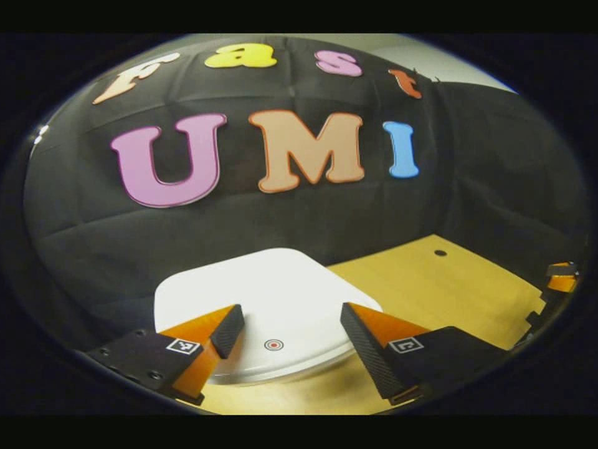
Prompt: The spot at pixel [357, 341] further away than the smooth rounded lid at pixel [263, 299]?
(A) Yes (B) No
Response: B

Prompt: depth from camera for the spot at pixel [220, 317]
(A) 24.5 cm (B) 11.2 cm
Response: B

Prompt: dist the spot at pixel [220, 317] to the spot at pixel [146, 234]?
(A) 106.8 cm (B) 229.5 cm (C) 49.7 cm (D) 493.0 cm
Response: C

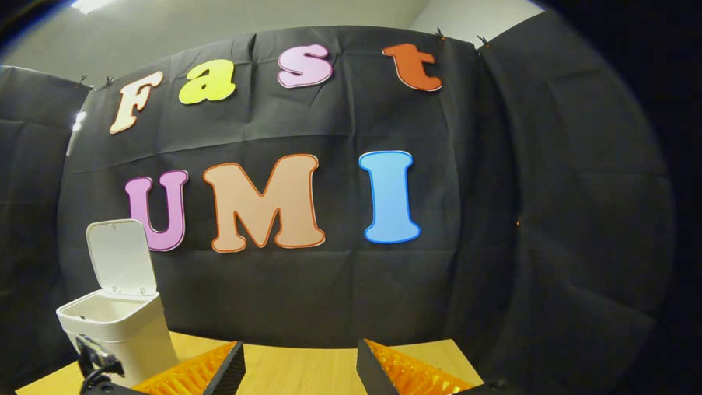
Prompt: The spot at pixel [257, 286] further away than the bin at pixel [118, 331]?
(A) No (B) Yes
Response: B

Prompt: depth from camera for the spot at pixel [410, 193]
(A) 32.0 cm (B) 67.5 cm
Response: B

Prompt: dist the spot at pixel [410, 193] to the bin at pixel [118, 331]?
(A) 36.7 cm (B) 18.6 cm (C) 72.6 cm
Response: C

